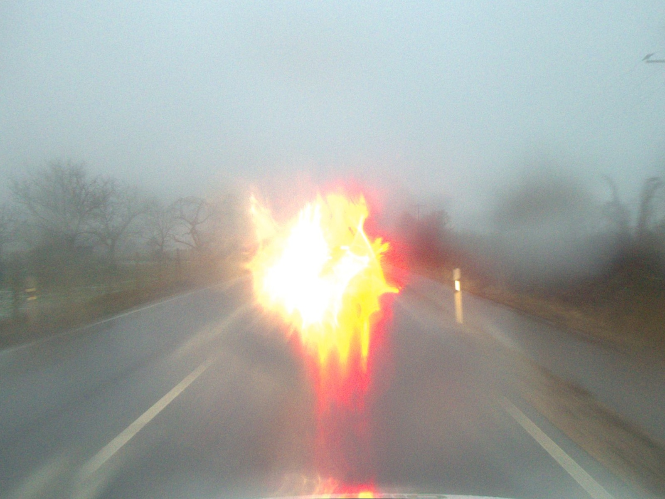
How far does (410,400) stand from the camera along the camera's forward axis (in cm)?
670

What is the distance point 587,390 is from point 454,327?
5.52m

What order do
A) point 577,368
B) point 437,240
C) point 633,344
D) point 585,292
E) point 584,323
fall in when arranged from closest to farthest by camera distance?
point 577,368 → point 633,344 → point 584,323 → point 585,292 → point 437,240

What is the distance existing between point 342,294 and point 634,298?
852cm

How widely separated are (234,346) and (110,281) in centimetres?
1886

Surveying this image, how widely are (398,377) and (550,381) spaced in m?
1.98

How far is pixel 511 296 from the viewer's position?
22419 millimetres

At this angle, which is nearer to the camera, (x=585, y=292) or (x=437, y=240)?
(x=585, y=292)

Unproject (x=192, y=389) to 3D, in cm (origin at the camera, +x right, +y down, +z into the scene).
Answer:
(-153, 146, 742)

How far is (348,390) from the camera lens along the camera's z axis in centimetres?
705

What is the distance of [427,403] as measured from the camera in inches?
259

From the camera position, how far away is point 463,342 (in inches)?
437

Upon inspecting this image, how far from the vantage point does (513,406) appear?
6.53 m

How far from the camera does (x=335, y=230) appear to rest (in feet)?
67.4

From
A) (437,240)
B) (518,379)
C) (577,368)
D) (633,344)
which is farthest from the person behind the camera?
(437,240)

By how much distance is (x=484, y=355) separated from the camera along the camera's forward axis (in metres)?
9.77

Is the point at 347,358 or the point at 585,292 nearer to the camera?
the point at 585,292

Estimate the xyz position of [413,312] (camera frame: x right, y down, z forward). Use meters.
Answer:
(1.85, 1.38, 15.26)

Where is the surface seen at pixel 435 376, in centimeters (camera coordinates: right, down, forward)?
(125, 147, 811)

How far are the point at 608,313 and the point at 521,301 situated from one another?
638 centimetres

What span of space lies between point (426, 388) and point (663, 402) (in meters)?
2.63

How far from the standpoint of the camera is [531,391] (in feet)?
23.9
